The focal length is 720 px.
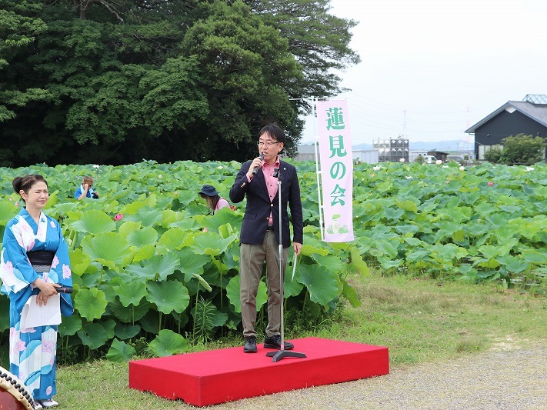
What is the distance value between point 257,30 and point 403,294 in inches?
884

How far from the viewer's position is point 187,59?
28031 mm

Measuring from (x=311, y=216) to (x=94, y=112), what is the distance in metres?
17.6

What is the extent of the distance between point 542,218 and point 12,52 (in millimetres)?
22429

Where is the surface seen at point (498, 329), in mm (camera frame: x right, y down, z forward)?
(1862, 1033, 6001)

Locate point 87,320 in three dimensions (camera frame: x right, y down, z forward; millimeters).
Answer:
(-1296, 803, 5025)

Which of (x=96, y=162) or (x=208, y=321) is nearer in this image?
(x=208, y=321)

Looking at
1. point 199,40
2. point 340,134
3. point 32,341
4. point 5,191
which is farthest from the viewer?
point 199,40

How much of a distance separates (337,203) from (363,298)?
8.27 feet

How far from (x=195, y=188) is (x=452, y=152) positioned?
179 ft

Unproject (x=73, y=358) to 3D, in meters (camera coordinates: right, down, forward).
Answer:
(-1.40, 1.07, 5.06)

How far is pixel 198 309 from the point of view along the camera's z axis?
5.60 meters

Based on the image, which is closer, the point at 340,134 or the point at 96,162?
the point at 340,134

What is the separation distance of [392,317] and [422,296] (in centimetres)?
90

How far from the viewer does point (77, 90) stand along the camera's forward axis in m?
27.4

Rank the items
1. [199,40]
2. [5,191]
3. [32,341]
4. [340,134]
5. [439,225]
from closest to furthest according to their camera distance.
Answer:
1. [32,341]
2. [340,134]
3. [439,225]
4. [5,191]
5. [199,40]

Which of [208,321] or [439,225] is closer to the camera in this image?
[208,321]

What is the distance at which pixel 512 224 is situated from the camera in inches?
365

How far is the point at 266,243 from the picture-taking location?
4.49 meters

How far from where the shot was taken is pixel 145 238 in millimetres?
5913

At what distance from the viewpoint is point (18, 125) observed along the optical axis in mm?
29092

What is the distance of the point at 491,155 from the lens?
31.9m

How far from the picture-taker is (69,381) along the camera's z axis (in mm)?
4513
